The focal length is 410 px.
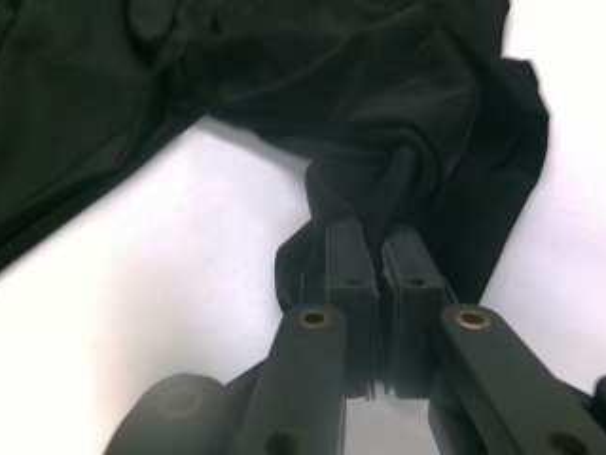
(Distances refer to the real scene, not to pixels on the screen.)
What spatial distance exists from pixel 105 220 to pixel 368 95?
0.133 metres

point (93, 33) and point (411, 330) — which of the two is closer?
point (411, 330)

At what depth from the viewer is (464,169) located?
0.597 ft

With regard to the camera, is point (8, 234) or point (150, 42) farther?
point (150, 42)

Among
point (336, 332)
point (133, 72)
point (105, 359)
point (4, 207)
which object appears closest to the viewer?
point (336, 332)

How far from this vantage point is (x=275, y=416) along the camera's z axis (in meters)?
0.050

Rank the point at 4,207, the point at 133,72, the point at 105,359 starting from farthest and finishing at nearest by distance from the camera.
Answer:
the point at 133,72, the point at 4,207, the point at 105,359

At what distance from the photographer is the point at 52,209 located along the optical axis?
0.646 feet

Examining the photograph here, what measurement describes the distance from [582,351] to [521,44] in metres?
0.190

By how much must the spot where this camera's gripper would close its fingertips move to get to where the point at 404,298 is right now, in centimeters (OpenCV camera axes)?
(0.3, 0.7, -3.4)

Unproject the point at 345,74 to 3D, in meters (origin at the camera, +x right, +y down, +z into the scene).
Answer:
(0.020, -0.071, 0.189)

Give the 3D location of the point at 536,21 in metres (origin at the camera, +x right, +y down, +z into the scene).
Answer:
(0.152, -0.133, 0.255)

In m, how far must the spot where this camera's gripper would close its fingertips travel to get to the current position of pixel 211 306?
0.081

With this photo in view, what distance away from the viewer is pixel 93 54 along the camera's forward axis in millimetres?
254

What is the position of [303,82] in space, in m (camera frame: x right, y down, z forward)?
(0.001, -0.067, 0.192)

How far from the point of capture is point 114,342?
0.163 meters

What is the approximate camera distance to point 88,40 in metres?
0.261

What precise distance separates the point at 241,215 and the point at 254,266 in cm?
2.7

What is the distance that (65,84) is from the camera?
242 millimetres

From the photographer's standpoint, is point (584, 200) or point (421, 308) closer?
point (421, 308)

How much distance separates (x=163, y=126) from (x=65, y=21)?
12.5cm

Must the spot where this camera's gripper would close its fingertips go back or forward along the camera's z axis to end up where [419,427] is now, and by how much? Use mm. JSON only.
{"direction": "forward", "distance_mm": 26}

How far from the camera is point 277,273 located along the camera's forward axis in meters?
0.167

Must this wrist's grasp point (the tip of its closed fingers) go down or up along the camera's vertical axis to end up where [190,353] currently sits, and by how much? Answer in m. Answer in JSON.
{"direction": "down", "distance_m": 0.041}

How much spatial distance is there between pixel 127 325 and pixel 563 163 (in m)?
0.208

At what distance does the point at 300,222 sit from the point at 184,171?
0.066 metres

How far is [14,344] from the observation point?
0.167m
